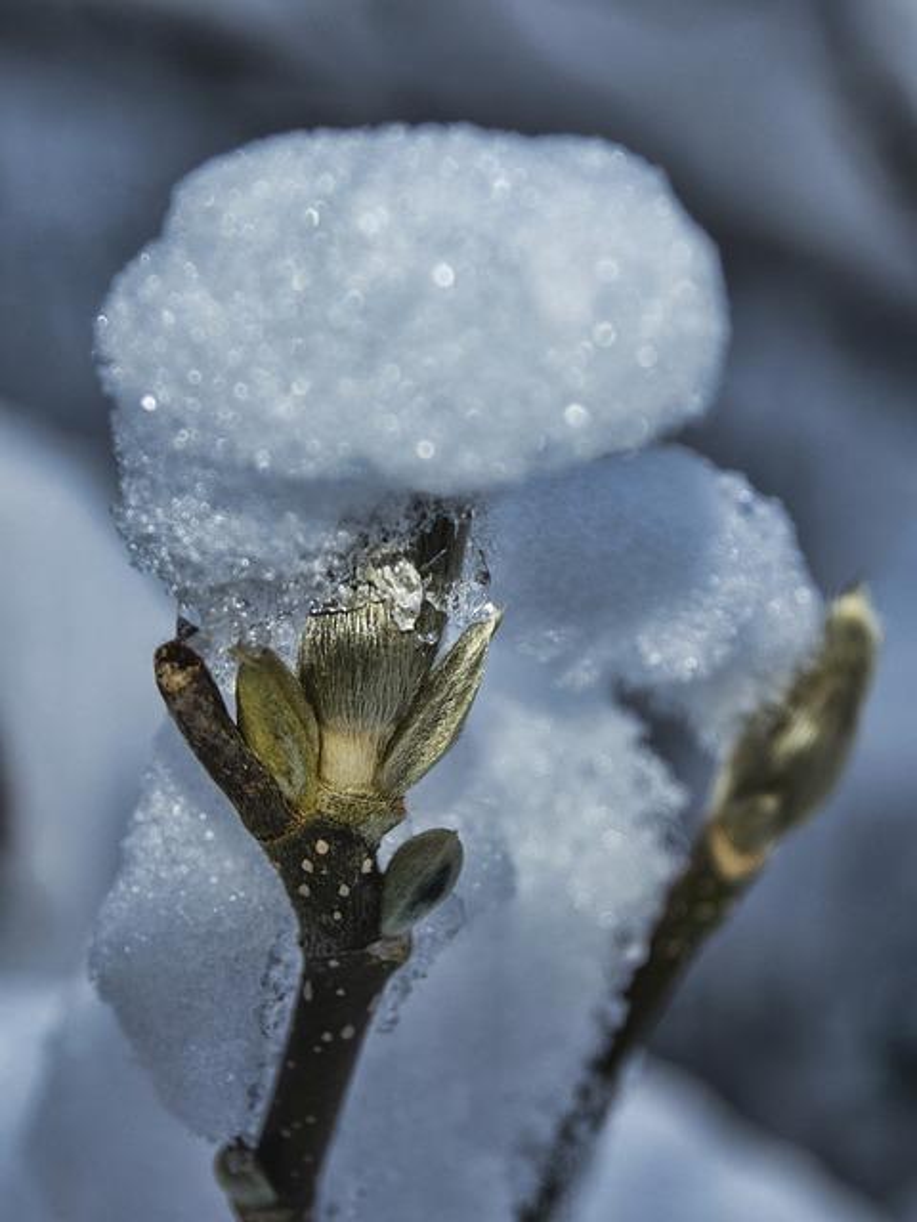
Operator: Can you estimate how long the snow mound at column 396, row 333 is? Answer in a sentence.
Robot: End to end, the snow mound at column 396, row 333 spans about 5 cm.
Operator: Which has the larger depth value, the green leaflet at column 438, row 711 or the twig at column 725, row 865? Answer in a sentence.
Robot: Comparing how far the green leaflet at column 438, row 711 and the twig at column 725, row 865 are from the camera, the farther is the twig.
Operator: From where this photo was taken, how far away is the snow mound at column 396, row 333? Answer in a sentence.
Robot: The snow mound at column 396, row 333 appears at a camera distance of 17 cm.
